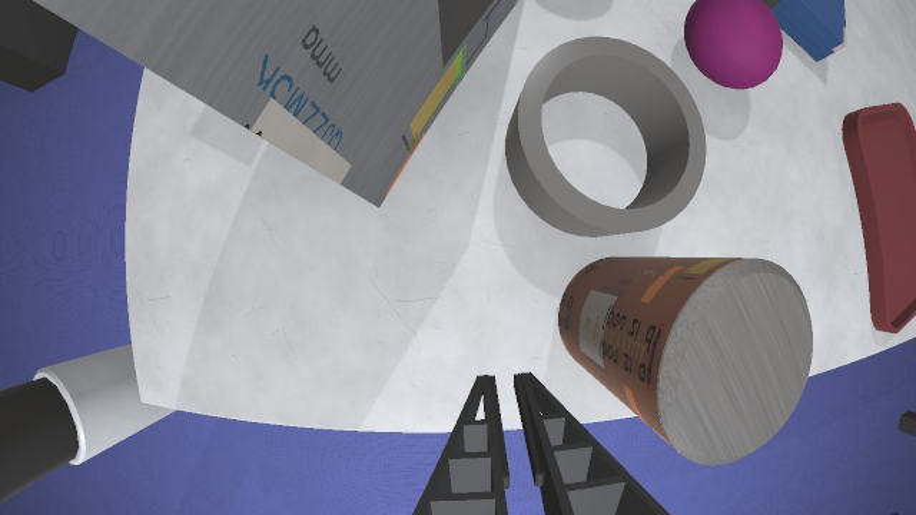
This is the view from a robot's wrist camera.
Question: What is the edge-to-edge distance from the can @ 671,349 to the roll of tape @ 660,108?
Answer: About 1cm

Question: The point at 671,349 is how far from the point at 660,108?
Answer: About 14cm

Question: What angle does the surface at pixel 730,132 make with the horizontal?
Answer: About 0 degrees

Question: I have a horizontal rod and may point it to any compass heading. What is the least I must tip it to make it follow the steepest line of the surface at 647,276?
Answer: About 90 degrees

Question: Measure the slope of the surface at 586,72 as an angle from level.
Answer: About 90 degrees

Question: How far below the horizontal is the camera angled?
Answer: About 90 degrees

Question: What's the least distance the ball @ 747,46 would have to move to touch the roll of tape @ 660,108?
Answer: About 4cm

